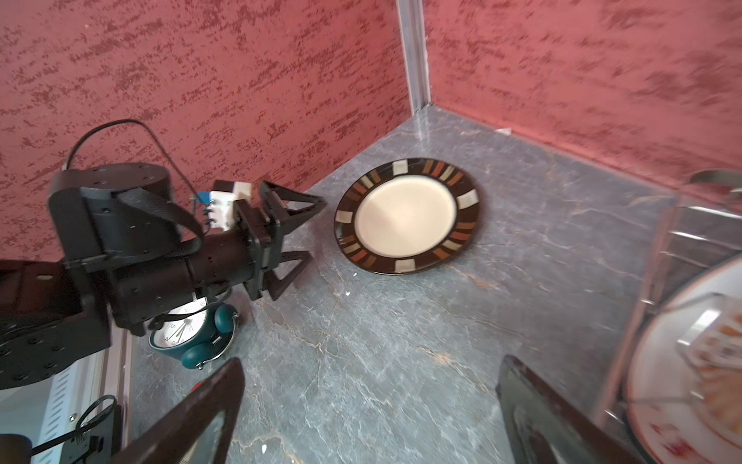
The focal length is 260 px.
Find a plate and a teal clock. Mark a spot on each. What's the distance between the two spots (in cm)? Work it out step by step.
Plate: pixel (408, 210), depth ≈ 41.9 cm
Teal clock: pixel (194, 339), depth ≈ 33.3 cm
Difference across the image ≈ 32.8 cm
Depth difference = 41.9 − 33.3 = 8.6 cm
Distance = √(difference across the image² + depth difference²) = √(32.8² + 8.6²) = 33.9 cm
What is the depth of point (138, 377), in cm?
38.2
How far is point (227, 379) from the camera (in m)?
0.087
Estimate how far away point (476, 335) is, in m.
0.292
